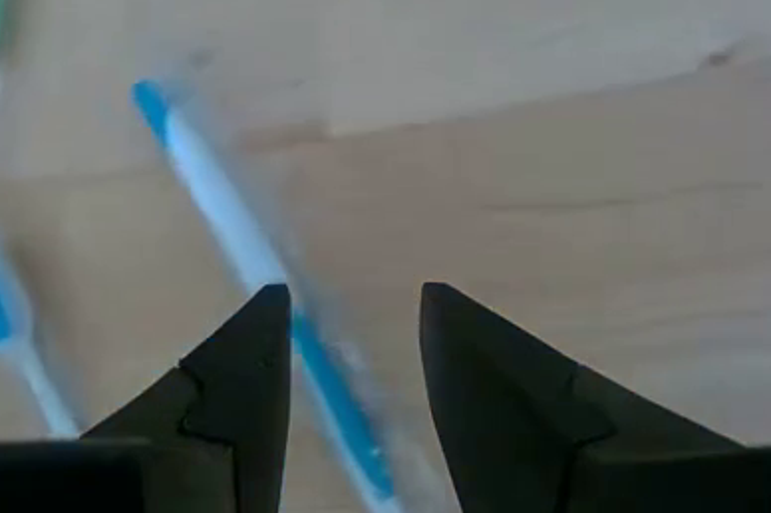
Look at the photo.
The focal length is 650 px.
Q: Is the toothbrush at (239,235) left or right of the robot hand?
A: left
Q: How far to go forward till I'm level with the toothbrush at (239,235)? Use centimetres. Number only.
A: 5.6
